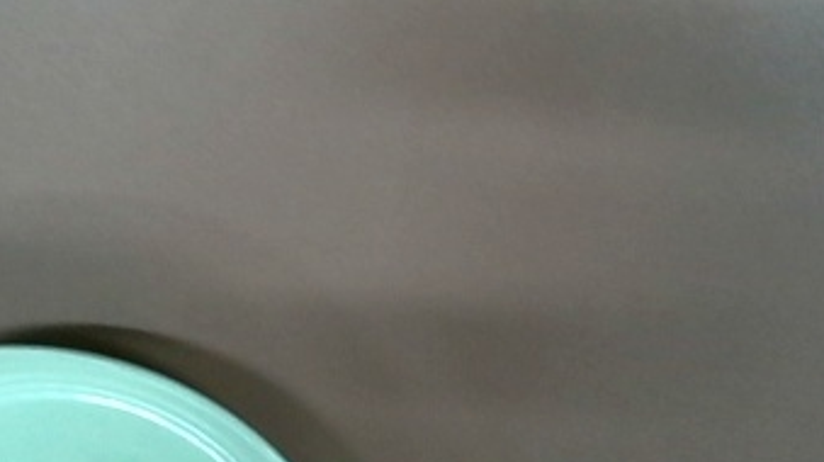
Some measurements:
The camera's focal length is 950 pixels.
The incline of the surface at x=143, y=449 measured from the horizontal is 2 deg.
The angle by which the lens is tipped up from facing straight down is 15 deg.
